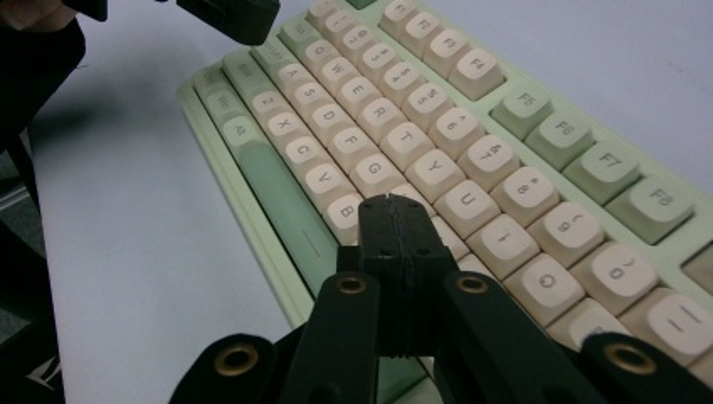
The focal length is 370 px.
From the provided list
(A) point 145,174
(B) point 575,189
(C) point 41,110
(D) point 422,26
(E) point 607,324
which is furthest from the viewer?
(C) point 41,110

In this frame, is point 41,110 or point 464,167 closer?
point 464,167

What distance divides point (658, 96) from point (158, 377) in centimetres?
26.7

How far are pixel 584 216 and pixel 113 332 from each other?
7.64 inches

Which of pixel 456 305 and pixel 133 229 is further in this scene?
pixel 133 229

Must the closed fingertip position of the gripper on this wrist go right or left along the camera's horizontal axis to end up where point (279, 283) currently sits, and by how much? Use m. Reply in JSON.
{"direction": "left", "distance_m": 0.037}

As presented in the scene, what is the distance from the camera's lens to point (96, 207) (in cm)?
19.9

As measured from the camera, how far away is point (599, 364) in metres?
0.051

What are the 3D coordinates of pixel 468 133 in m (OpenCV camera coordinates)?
(0.045, -0.027, 0.145)

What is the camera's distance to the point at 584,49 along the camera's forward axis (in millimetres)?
208

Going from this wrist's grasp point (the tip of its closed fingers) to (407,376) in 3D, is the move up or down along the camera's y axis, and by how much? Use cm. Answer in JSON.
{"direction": "down", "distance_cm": 4.4}

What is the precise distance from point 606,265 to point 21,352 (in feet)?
1.455

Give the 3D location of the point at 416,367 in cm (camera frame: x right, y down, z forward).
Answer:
(1.6, 4.5, 9.9)

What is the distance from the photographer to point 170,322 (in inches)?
6.26

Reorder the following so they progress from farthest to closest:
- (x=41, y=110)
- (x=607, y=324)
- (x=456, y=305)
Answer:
1. (x=41, y=110)
2. (x=607, y=324)
3. (x=456, y=305)

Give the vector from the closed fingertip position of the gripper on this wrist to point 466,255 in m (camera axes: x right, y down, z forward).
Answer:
(0.030, 0.012, 0.015)

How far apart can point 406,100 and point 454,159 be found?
36 mm

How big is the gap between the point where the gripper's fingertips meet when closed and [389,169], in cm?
4.1

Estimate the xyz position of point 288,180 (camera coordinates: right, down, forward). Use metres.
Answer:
(-0.029, -0.009, 0.156)

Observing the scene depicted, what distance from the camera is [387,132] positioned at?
15.9 centimetres

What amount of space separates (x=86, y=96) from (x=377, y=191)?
233 mm

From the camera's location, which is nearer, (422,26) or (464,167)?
(464,167)

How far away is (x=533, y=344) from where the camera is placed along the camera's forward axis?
0.051 m

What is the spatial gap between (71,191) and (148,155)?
4.7 cm

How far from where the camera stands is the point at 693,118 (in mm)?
174

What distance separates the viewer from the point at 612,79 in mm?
194

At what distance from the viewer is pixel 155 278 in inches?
6.73
